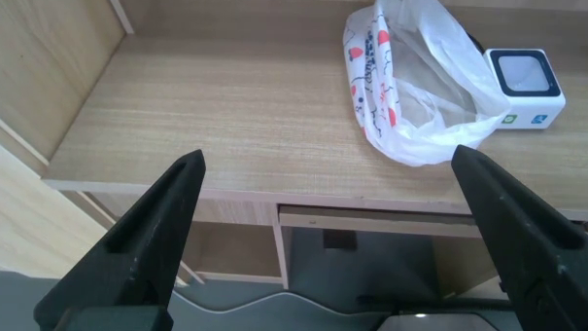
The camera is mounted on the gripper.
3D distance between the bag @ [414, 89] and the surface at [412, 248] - 70 centimetres
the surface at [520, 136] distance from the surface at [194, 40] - 55 centimetres
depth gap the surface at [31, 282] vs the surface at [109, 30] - 47 centimetres
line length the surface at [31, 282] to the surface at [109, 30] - 92 centimetres
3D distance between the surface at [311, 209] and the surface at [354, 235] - 64 centimetres
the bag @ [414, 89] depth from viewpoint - 50 centimetres
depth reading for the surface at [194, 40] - 57 centimetres
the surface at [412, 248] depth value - 105 centimetres
